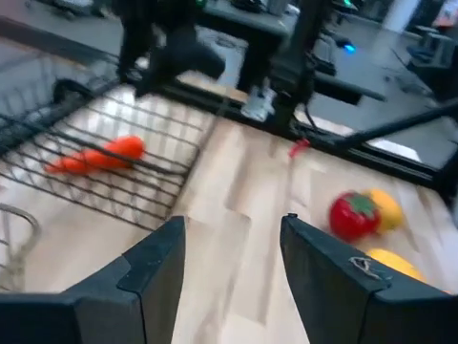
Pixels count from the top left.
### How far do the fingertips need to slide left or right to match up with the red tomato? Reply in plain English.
Measured sideways from the fingers, the position of the red tomato is 19.7 centimetres right.

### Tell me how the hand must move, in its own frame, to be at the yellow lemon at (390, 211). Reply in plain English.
Measured from the fingertips in gripper coordinates, the yellow lemon at (390, 211) lies 26.7 centimetres right, 15.4 centimetres down and 32.0 centimetres forward.

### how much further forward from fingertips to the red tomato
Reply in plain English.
Along the gripper's pointing direction, the red tomato lies ahead of the fingertips by 28.9 centimetres.

